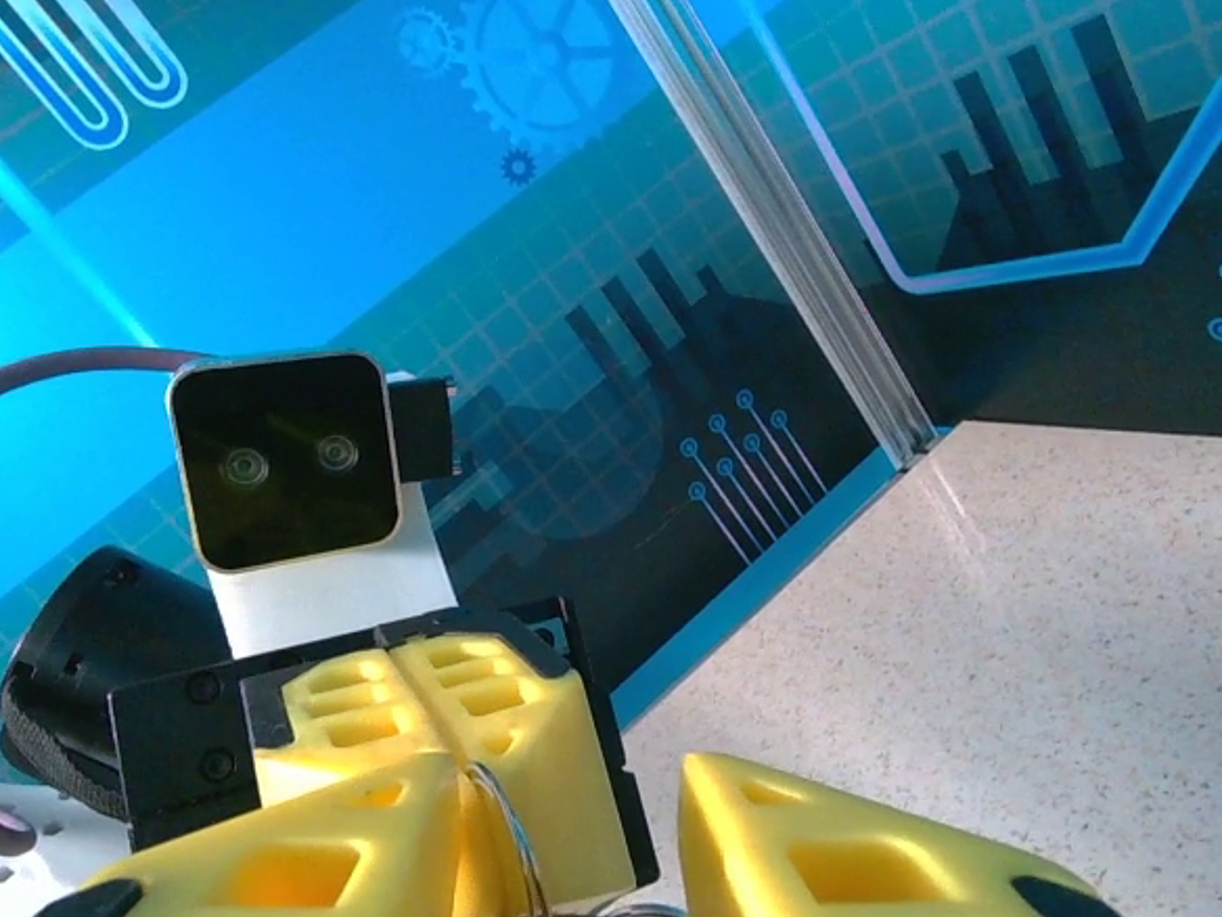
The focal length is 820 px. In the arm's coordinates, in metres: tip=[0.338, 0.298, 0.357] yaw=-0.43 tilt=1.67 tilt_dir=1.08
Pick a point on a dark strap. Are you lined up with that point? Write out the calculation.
Dark strap: at (61, 773)
Going straight down, the gripper lands: below the picture
Error right in the picture ~ -0.168 m
Error up in the picture ~ 0.113 m
Picture right, in the arm's axes = (cos(yaw), sin(yaw)) = (cos(-0.43), sin(-0.43)) = (0.909, -0.417)
Picture up, in the arm's axes = (-sin(yaw), cos(yaw)) = (0.417, 0.909)
Move = error right * picture right + error up * picture up = -0.168 * (0.909, -0.417) + 0.113 * (0.417, 0.909) = (-0.106, 0.173) m
Goal = tip + move = (0.338, 0.298) + (-0.106, 0.173) = (0.232, 0.471) m
Length of the move = sqrt((-0.106)**2 + 0.173**2) = 0.203 m
Lined up (within 0.02 m)? 0.203 >= 0.02, so no
